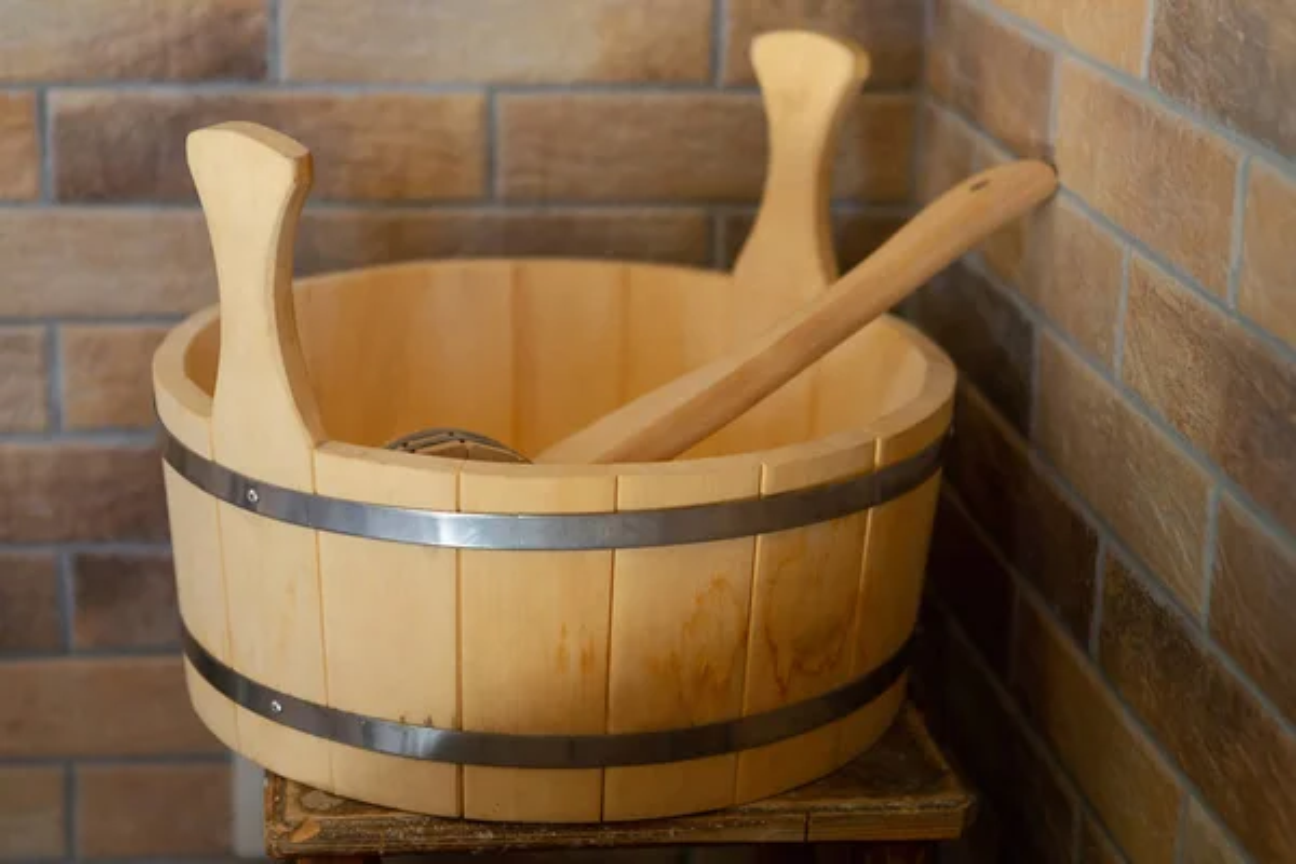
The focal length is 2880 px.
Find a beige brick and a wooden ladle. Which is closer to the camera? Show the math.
Beige brick: pixel (318, 122), depth ≈ 155.9 cm
Wooden ladle: pixel (813, 325), depth ≈ 131.9 cm
Comparison: 131.9 < 155.9
Answer: wooden ladle
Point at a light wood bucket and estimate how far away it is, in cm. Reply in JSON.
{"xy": [543, 560], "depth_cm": 117.1}
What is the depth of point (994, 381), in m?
1.431
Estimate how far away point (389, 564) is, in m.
1.183
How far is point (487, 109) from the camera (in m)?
1.566
